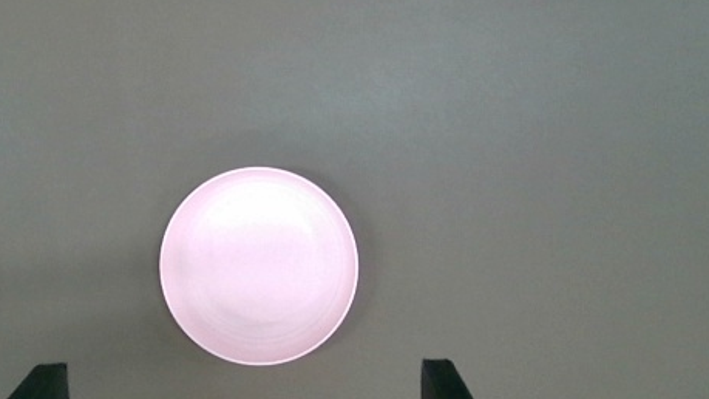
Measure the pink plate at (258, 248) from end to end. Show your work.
True size ≈ 19.6 cm
Edge pixels: (159, 266), (357, 266)
Apparent size = 357 - 159 = 198 px
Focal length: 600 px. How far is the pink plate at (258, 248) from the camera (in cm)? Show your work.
Depth = focal length × true size / apparent size = 600 × 19.6 / 198 = 59.4 cm
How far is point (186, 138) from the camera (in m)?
0.62
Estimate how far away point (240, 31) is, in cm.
61.7
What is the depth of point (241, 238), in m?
0.61
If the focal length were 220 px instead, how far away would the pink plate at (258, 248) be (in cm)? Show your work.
Depth = focal length × true size / apparent size = 220 × 19.6 / 198 = 21.8 cm
